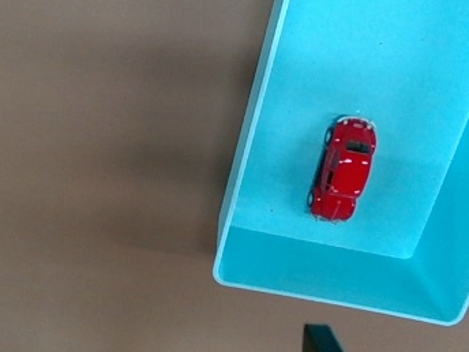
Based on the photo, the length of the red beetle toy at pixel [344, 167] is estimated at 0.105 metres.
The breadth of the red beetle toy at pixel [344, 167] is about 0.047 metres.
Measured from the camera, the blue box at pixel [390, 6] is 0.497 metres away.
